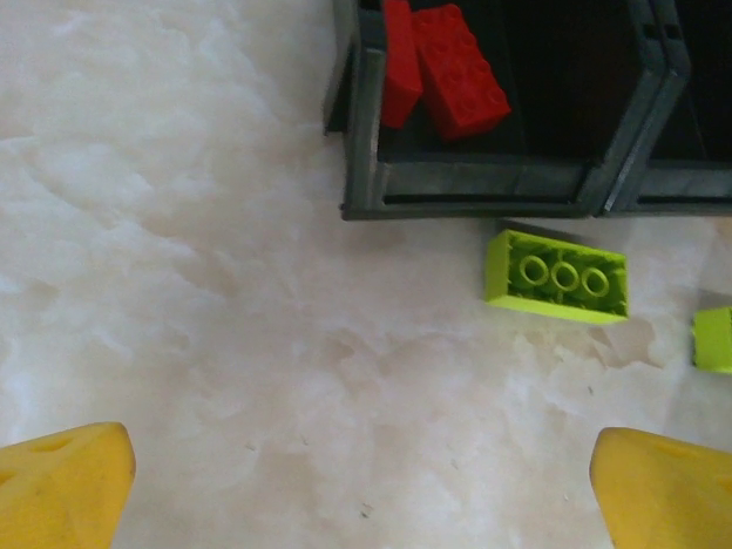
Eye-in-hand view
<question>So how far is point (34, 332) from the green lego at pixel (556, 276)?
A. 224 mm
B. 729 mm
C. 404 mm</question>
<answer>A</answer>
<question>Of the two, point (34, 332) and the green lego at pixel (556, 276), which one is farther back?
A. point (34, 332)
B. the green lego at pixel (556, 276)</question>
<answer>B</answer>
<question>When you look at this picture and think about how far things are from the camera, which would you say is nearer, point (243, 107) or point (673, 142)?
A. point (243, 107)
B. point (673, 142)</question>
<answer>A</answer>
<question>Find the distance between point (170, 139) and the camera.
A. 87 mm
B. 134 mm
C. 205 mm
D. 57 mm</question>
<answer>C</answer>
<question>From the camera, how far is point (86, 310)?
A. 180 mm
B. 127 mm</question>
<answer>A</answer>
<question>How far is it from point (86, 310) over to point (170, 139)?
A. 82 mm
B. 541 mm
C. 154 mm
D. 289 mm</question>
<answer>A</answer>
